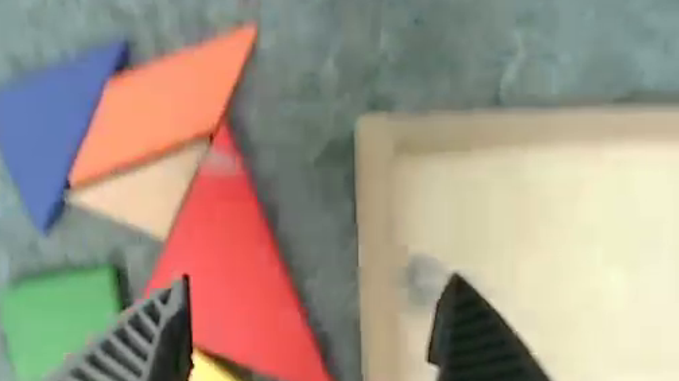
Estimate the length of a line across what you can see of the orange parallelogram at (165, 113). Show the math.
True span ≈ 2.8 cm
Edge pixels: (146, 62), (179, 148)
Apparent span = √((179 - 146)² + (148 - 62)²) = 92 px
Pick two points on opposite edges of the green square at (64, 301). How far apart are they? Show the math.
True span ≈ 4.0 cm
Edge pixels: (7, 351), (108, 264)
Apparent span = √((108 - 7)² + (351 - 264)²) = 133 px
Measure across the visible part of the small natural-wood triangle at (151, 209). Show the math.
True span ≈ 2.4 cm
Edge pixels: (136, 168), (163, 238)
Apparent span = √((163 - 136)² + (238 - 168)²) = 75 px
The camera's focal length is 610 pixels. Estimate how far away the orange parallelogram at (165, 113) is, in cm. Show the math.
Distance from the camera = focal length · true span / apparent span = 610 · 2.8 / 92 = 18.6 cm
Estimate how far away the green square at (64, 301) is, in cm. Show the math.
Distance from the camera = focal length · true span / apparent span = 610 · 4.0 / 133 = 18.3 cm
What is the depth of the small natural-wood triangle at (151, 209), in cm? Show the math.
Distance from the camera = focal length · true span / apparent span = 610 · 2.4 / 75 = 19.5 cm
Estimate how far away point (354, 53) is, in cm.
19.8
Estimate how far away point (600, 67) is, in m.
0.202
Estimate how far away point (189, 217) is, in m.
0.190
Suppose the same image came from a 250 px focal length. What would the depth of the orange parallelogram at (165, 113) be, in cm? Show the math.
Distance from the camera = focal length · true span / apparent span = 250 · 2.8 / 92 = 7.6 cm
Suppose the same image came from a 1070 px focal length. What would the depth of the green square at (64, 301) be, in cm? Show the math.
Distance from the camera = focal length · true span / apparent span = 1070 · 4.0 / 133 = 32.2 cm
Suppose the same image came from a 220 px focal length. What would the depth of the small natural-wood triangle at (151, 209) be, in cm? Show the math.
Distance from the camera = focal length · true span / apparent span = 220 · 2.4 / 75 = 7.0 cm
